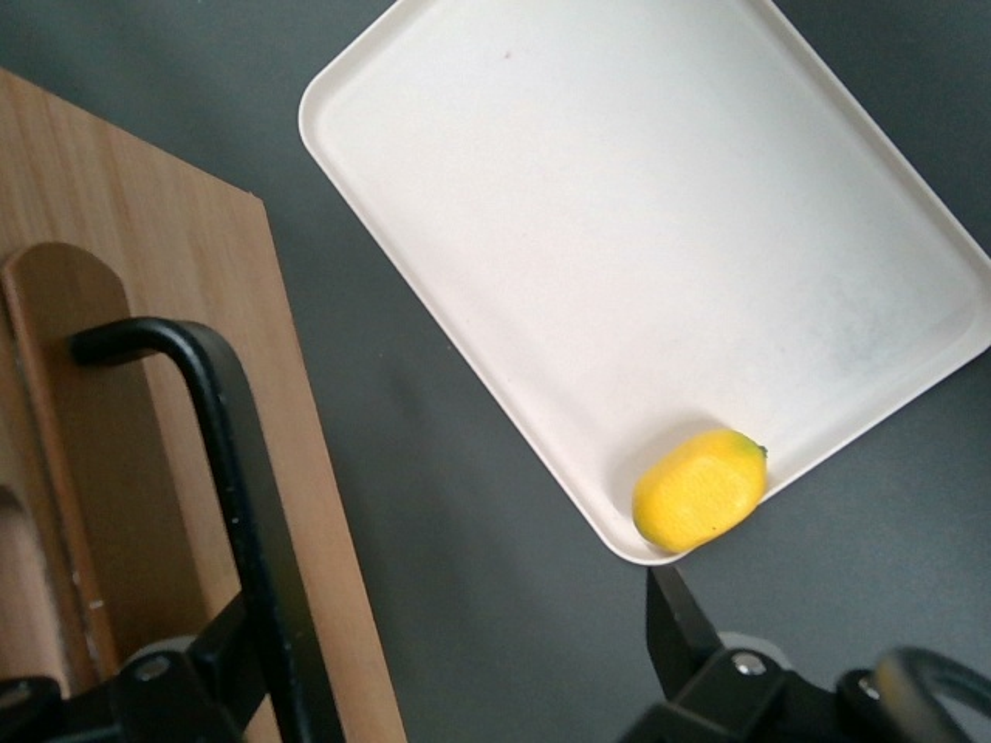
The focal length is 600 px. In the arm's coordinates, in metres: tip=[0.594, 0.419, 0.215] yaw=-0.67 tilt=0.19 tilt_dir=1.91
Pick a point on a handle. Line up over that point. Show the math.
Handle: pixel (234, 451)
Where the gripper would land: (548, 444)
Gap right in the image ≈ -0.034 m
Gap up in the image ≈ 0.040 m
Image right, in the arm's axes = (cos(yaw), sin(yaw)) = (cos(-0.67), sin(-0.67)) = (0.784, -0.621)
Image up, in the arm's axes = (-sin(yaw), cos(yaw)) = (0.621, 0.784)
Move = gap right × image right + gap up × image up = -0.034 × (0.784, -0.621) + 0.040 × (0.621, 0.784) = (-0.002, 0.052) m
New position = tip + move = (0.594, 0.419) + (-0.002, 0.052) = (0.592, 0.471) m
Length of the move = √((-0.002)² + 0.052²) = 0.052 m
Already lined up (within 0.02 m)? 0.052 ≥ 0.02, so no
